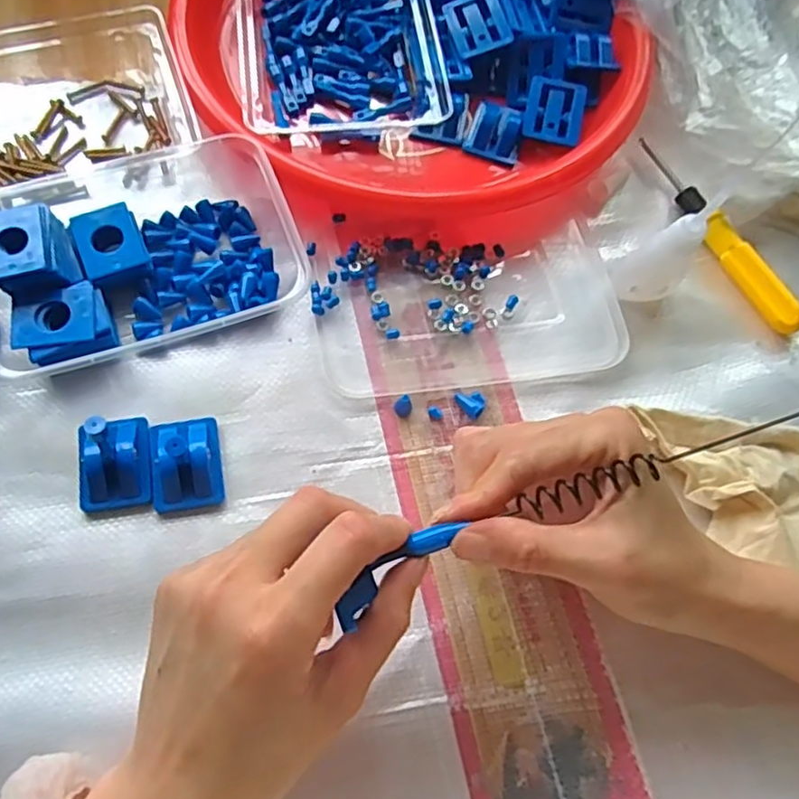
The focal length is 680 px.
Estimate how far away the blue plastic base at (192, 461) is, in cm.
33.4
